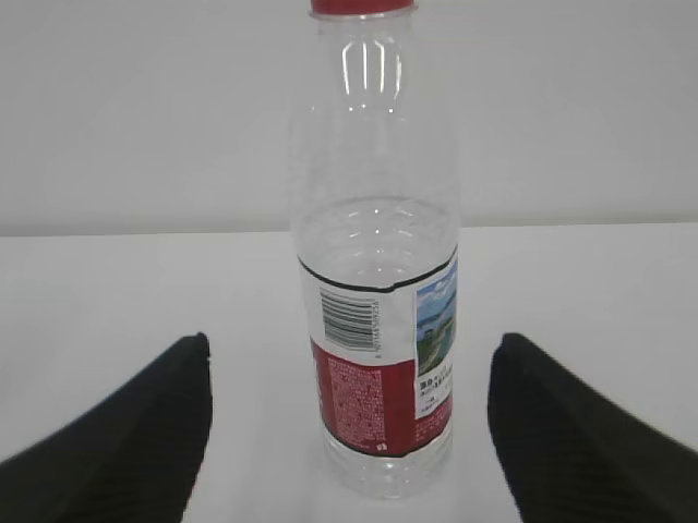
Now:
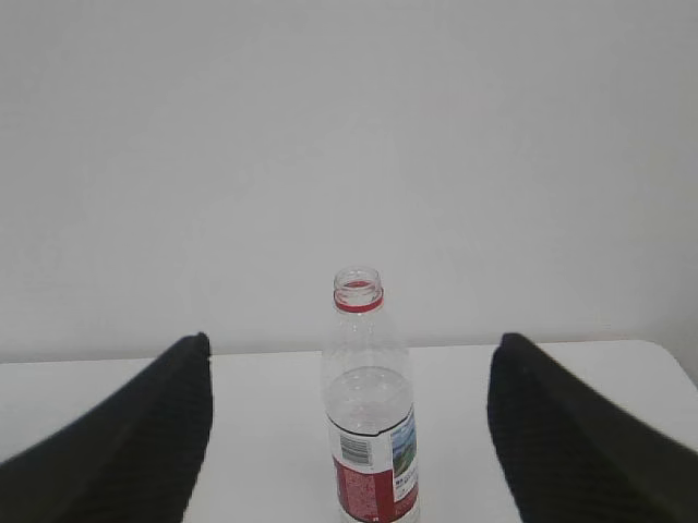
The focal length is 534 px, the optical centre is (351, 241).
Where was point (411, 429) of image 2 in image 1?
[451, 293]
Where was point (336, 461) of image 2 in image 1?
[315, 345]
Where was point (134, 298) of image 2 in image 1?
[51, 150]
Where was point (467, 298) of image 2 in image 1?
[516, 159]
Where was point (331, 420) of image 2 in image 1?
[305, 267]
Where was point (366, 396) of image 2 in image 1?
[374, 211]
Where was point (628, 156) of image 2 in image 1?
out of view
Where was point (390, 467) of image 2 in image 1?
[412, 357]
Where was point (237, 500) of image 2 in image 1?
hidden
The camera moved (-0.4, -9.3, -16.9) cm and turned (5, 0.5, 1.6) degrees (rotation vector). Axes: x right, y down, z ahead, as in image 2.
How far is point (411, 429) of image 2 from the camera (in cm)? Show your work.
Same point in image 1: (451, 293)
Lens distortion: small
Without the rotation = (451, 293) rotated by (-5, -0.5, -1.6) degrees = (449, 338)
Shift in y = 338 − 429 = -91 px
Pixels from centre = 338 − 241 = 97 px
Depth = (focal length × move down − pixels from centre × move ahead) / shift = (534 × (-9.3) − 97 × (-16.9)) / (-91) = (-4966.2 − (-1639.3)) / (-91) = -3326.9 / (-91) = 36.6 cm
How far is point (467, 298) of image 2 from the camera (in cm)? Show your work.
Same point in image 1: (516, 159)
Lens distortion: small
Without the rotation = (516, 159) rotated by (-5, -0.5, -1.6) degrees = (508, 202)
Shift in y = 202 − 298 = -96 px
Pixels from centre = 202 − 241 = -39 px
Depth = (focal length × move down − pixels from centre × move ahead) / shift = (534 × (-9.3) − (-39) × (-16.9)) / (-96) = (-4966.2 − 659.1) / (-96) = -5625.3 / (-96) = 58.6 cm
